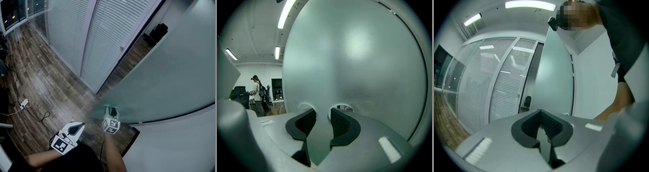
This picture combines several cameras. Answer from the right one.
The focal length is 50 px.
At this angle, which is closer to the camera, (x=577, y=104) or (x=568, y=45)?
(x=577, y=104)

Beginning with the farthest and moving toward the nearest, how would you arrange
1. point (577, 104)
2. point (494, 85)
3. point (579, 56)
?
point (579, 56), point (577, 104), point (494, 85)

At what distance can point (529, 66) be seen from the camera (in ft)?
2.426

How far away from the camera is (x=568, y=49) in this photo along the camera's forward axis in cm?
112.2

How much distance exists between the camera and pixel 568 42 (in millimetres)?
1240

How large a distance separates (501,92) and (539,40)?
1260 mm

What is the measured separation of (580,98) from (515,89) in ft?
3.655

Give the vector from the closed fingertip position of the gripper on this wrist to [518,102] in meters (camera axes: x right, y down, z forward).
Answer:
(-0.308, 0.167, 0.488)

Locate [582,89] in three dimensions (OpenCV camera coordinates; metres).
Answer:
(0.817, 0.088, 0.856)

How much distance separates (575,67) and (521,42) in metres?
1.278

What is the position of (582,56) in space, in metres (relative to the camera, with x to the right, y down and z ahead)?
(1.032, -0.705, 0.958)

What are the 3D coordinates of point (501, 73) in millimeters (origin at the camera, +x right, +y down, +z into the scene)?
(-585, -176, 615)

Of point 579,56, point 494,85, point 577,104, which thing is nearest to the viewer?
point 494,85

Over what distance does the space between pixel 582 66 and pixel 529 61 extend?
45.71 inches

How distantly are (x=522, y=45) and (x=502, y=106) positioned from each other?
3.597 ft

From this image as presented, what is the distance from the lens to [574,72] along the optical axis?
92.1 centimetres

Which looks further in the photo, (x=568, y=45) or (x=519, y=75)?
(x=568, y=45)

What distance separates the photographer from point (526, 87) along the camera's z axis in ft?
2.247

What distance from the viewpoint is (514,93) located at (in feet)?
2.003

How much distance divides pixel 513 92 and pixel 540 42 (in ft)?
3.700

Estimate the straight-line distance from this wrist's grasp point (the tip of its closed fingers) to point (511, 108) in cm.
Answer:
64.0

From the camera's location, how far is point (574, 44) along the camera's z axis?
134.7cm

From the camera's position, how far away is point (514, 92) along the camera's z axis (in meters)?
0.615

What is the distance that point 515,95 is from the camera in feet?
1.990

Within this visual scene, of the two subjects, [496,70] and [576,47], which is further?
[576,47]

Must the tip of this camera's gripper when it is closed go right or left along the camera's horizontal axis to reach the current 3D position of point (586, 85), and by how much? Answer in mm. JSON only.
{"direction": "right", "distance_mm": 852}

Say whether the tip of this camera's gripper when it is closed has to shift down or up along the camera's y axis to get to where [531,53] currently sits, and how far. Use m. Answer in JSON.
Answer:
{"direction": "up", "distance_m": 0.604}
